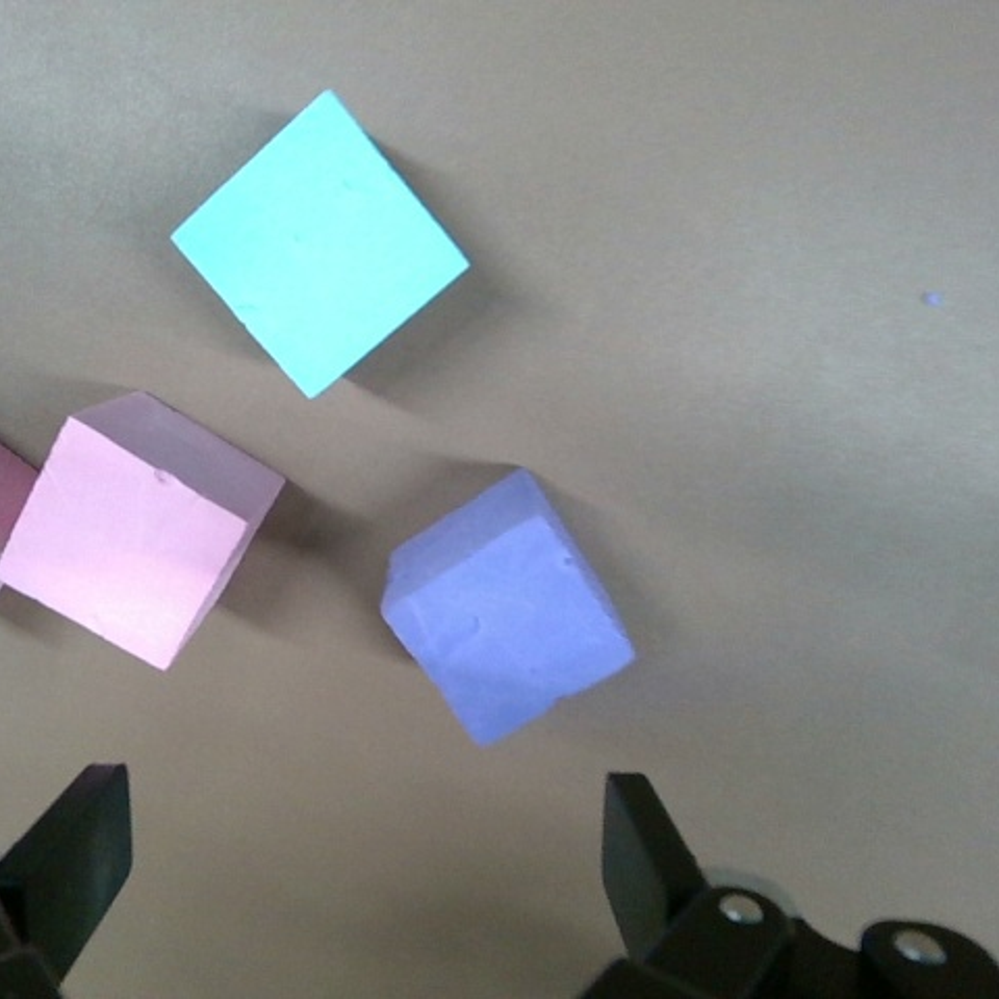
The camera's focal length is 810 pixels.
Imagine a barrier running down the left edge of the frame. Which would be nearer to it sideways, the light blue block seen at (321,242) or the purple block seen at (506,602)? the light blue block
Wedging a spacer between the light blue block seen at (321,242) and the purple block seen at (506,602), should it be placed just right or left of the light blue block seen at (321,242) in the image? right
